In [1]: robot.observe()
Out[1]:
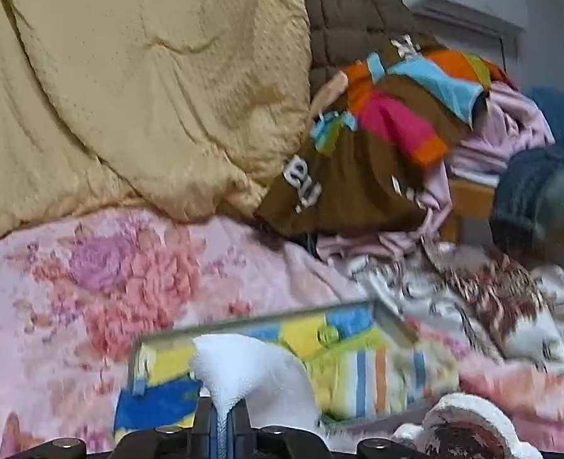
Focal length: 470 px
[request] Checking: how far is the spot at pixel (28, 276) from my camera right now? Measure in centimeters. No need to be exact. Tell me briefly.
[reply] 70 cm from the camera.
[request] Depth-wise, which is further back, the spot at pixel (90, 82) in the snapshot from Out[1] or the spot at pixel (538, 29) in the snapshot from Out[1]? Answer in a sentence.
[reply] That's the spot at pixel (538, 29) in the snapshot from Out[1].
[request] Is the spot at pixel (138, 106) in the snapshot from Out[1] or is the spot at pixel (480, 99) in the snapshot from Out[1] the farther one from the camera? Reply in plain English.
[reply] Looks like the spot at pixel (138, 106) in the snapshot from Out[1].
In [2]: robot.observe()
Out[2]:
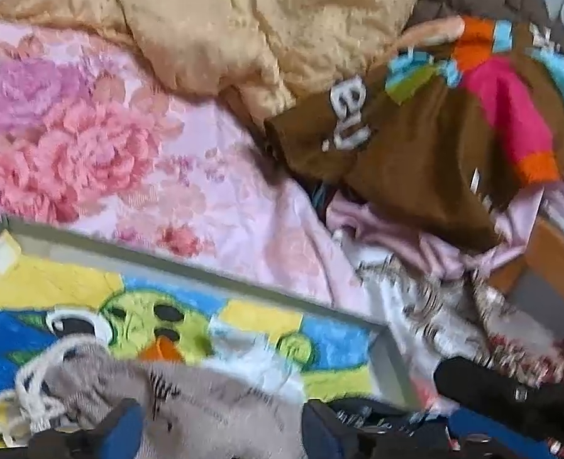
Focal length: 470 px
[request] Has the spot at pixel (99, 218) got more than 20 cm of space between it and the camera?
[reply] yes
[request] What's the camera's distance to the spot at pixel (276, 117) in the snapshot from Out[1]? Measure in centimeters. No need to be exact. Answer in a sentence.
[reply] It's roughly 99 cm from the lens.
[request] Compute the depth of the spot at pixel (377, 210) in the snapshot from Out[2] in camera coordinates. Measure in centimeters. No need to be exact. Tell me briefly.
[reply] Estimated at 55 cm.
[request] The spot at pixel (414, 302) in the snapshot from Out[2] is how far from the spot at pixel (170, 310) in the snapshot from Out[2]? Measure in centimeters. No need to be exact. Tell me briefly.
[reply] Close to 27 cm.
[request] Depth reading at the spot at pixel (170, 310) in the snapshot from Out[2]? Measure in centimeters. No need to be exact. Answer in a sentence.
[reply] The camera is 36 cm from the spot at pixel (170, 310) in the snapshot from Out[2].
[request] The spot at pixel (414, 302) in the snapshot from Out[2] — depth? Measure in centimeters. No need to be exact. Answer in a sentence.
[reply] I'd say 49 cm.
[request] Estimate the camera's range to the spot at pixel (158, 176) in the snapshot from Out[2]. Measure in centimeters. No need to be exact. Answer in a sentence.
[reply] The depth is 52 cm.
